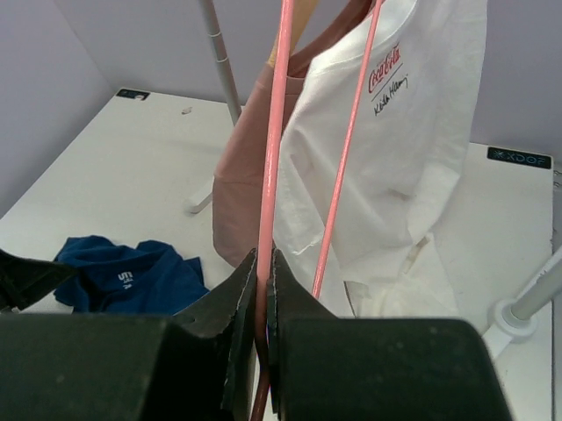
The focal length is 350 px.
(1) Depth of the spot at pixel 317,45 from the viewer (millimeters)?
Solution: 389
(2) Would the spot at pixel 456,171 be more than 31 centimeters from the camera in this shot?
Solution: yes
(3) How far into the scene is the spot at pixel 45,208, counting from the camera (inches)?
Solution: 31.1
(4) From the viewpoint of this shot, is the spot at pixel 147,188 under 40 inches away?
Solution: yes
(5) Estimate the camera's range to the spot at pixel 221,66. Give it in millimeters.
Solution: 560
